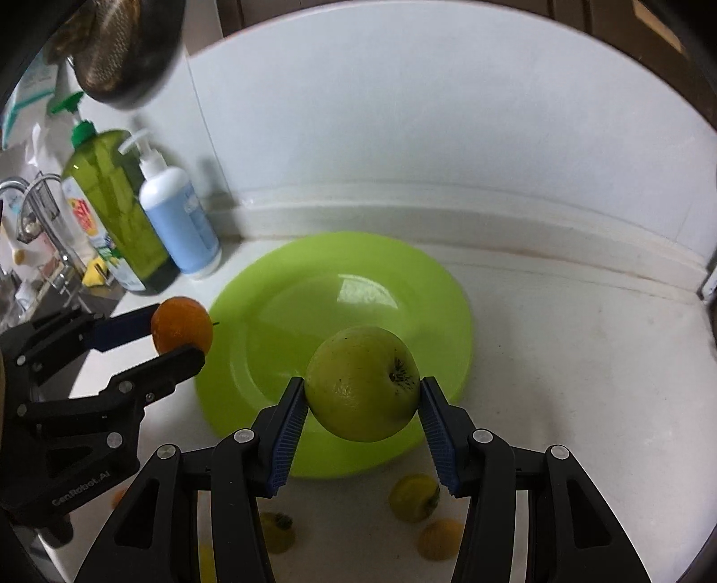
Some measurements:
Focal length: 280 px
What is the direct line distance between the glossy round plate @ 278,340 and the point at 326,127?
~199 millimetres
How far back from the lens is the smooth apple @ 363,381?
~96 millimetres
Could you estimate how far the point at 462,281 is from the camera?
~245 millimetres
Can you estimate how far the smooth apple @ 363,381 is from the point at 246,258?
~263 millimetres
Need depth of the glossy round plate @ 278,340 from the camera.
~218 millimetres
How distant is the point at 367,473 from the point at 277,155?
~297 millimetres
